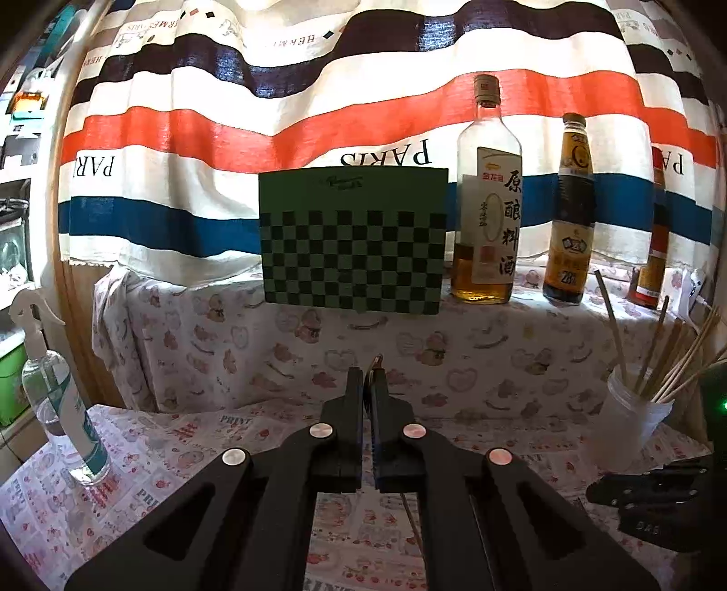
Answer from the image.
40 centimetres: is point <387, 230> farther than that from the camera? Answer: no
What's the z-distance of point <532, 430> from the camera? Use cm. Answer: 27 centimetres
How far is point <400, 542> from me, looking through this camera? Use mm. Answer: 160 millimetres
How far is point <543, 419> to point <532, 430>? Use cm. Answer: 3 centimetres
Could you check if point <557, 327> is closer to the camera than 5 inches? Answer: no
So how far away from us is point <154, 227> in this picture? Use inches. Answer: 11 inches
